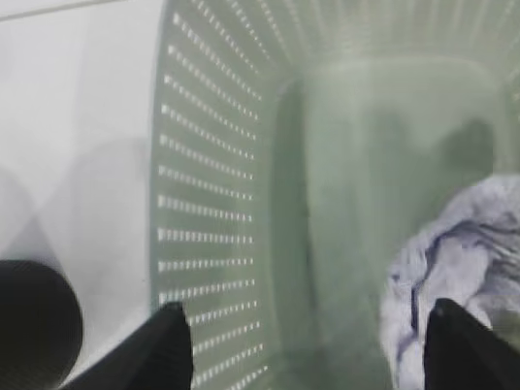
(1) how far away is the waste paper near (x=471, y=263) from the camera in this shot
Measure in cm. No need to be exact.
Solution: 20 cm.
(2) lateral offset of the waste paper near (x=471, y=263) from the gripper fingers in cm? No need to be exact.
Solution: Right by 7 cm.
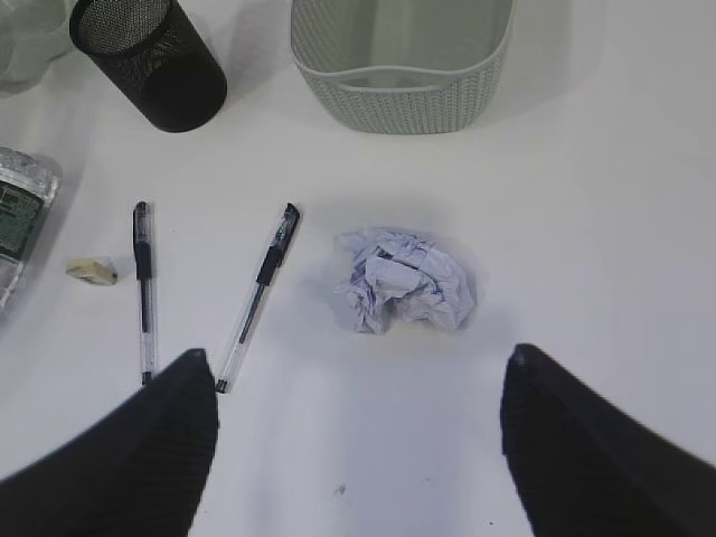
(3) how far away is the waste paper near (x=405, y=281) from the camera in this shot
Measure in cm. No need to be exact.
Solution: 35 cm.
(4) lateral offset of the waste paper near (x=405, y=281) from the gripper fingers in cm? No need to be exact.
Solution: Right by 4 cm.
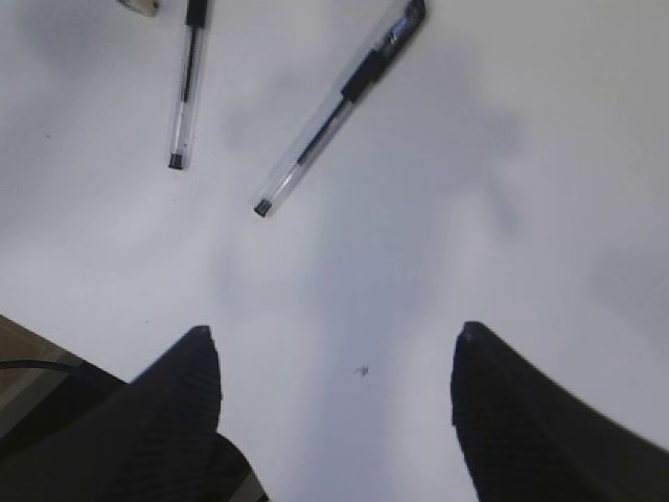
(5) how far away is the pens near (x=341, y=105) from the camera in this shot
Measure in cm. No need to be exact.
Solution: 29 cm.
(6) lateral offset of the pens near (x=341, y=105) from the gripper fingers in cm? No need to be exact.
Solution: Right by 1 cm.
